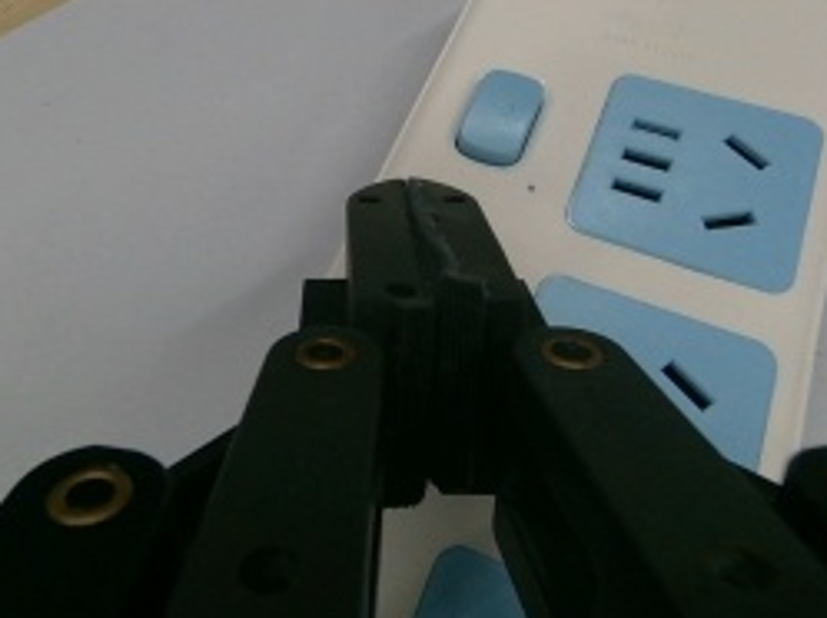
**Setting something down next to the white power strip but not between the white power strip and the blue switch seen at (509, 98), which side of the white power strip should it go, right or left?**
Right.

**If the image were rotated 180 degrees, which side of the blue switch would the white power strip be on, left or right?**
Left.

